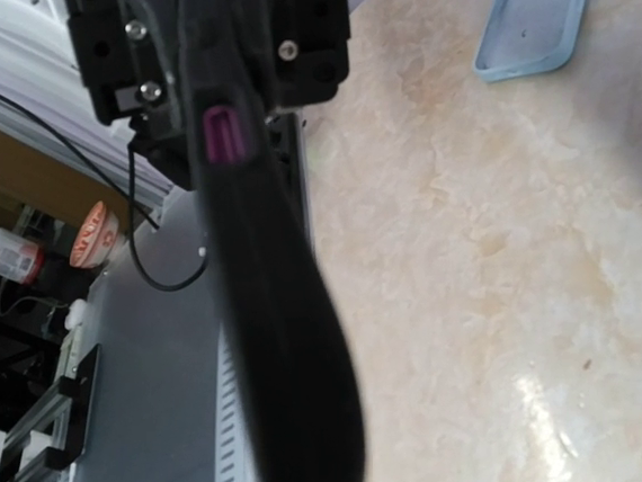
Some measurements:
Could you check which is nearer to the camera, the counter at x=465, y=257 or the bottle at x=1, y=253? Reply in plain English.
The counter is nearer the lens.

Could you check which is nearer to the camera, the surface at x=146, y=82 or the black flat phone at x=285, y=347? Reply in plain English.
The black flat phone at x=285, y=347 is nearer the lens.

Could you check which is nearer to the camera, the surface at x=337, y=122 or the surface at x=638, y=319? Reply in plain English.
The surface at x=638, y=319 is nearer the lens.

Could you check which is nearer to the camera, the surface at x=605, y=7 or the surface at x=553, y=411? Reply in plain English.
The surface at x=553, y=411 is nearer the lens.

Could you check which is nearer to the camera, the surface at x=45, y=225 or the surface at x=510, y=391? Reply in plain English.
The surface at x=510, y=391 is nearer the lens.

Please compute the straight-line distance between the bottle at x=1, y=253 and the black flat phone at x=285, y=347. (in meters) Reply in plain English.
Just about 0.962m.

